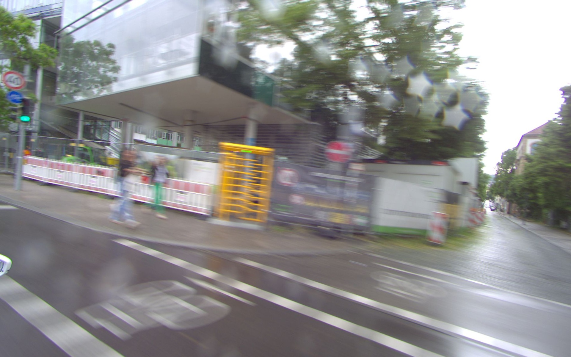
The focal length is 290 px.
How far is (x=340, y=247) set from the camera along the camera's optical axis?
9481 millimetres

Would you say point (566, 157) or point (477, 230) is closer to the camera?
point (477, 230)

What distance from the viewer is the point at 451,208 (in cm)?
1240

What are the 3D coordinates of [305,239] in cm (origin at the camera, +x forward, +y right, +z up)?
(827, 52, -142)

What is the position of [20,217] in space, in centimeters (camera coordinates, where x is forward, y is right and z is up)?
(670, -609, -67)

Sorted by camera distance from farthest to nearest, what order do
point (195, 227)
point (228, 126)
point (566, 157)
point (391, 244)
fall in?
point (566, 157)
point (228, 126)
point (391, 244)
point (195, 227)

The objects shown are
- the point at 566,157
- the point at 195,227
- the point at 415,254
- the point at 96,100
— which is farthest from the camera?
the point at 566,157

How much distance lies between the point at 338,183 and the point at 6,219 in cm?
826

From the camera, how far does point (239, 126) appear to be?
20.0m

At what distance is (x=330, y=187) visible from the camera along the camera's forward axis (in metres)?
9.27

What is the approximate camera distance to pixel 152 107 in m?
16.0

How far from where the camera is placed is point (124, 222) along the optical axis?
264 inches

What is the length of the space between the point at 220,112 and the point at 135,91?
4.26 meters

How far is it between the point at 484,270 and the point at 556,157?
28.7 m

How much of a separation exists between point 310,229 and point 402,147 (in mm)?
10671

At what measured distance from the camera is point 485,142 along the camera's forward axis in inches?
734

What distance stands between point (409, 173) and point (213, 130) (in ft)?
47.3

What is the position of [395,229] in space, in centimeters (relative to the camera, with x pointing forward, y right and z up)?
(1001, 371, -140)

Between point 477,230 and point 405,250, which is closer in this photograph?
point 405,250

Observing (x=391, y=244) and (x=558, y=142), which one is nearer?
(x=391, y=244)

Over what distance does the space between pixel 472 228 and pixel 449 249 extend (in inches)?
410

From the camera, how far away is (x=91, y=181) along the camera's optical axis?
11187 mm

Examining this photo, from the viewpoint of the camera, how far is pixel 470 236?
1489cm
